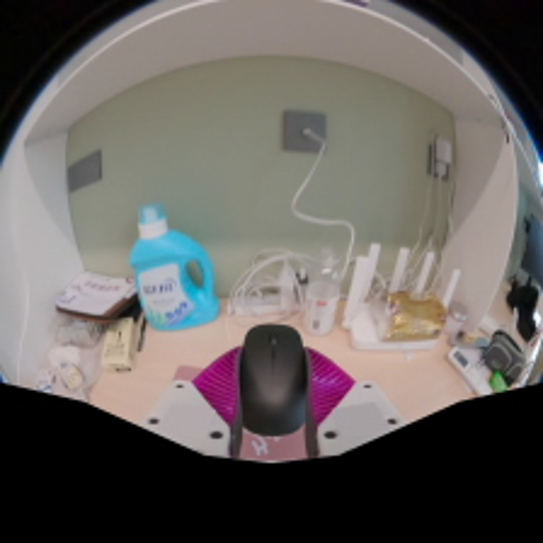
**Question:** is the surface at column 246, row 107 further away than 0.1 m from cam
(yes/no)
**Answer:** yes

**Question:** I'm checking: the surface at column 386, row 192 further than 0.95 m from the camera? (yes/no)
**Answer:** no

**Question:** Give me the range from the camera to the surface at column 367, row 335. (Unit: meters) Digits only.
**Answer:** 0.387

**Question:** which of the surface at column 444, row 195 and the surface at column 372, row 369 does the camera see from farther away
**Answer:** surface at column 444, row 195

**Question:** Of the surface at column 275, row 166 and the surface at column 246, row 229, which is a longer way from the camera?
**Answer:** surface at column 246, row 229

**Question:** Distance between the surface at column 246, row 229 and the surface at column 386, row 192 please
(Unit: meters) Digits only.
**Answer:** 0.343

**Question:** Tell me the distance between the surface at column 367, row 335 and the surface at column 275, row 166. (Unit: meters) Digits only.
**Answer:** 0.395

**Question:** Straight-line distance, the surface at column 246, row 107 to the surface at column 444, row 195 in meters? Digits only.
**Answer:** 0.558

